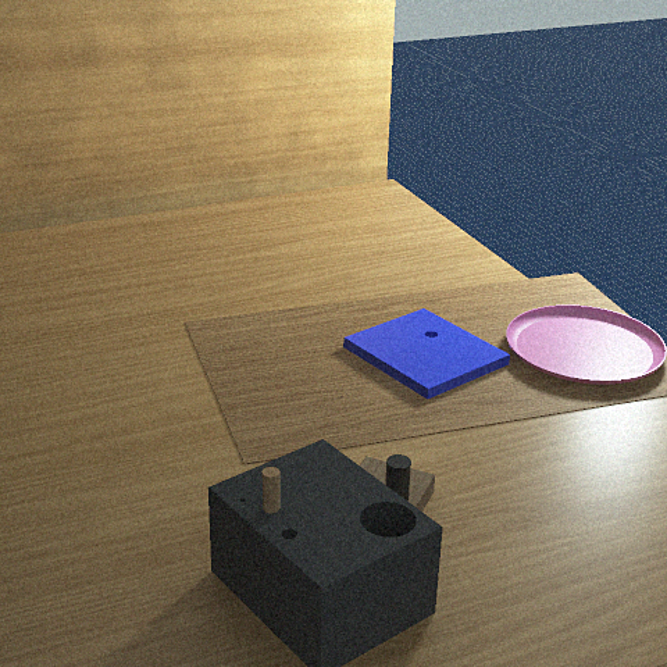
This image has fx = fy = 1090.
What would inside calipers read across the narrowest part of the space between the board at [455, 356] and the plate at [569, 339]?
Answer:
approx. 7 mm
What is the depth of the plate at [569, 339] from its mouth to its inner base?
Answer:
approx. 9 mm
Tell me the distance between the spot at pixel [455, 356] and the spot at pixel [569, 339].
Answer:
approx. 134 mm
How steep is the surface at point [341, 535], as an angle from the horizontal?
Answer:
approx. 0 degrees
